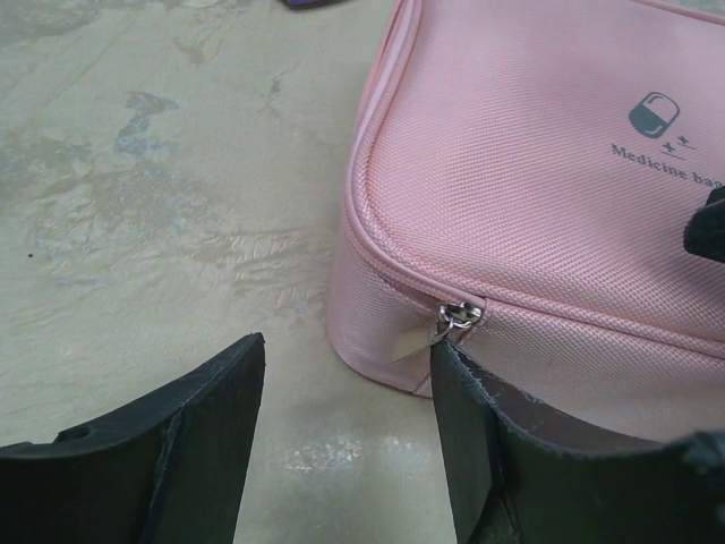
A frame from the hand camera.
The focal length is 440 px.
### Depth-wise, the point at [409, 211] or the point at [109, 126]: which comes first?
the point at [409, 211]

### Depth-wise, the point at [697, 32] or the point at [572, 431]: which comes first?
the point at [572, 431]

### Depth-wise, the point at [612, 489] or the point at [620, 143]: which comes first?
the point at [612, 489]

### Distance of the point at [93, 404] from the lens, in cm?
18 cm

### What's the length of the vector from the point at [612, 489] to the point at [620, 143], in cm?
17 cm

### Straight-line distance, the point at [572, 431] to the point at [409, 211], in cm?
8 cm

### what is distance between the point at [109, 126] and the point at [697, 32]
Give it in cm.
34 cm

